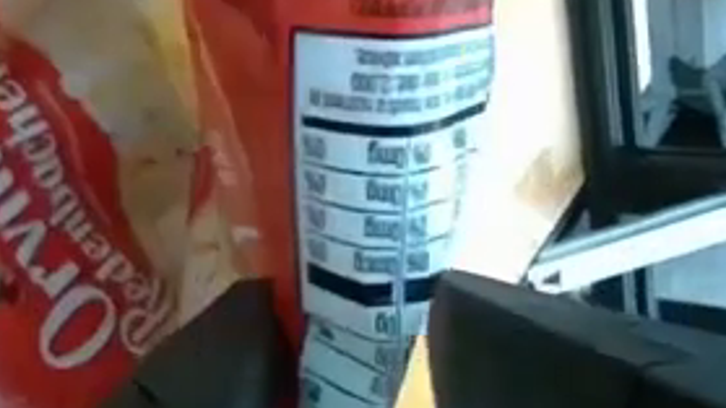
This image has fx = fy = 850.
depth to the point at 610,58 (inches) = 23
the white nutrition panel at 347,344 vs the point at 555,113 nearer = white nutrition panel at 347,344
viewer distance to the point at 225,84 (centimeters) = 10
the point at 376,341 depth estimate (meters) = 0.09
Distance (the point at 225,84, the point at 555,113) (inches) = 19
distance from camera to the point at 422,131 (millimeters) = 86
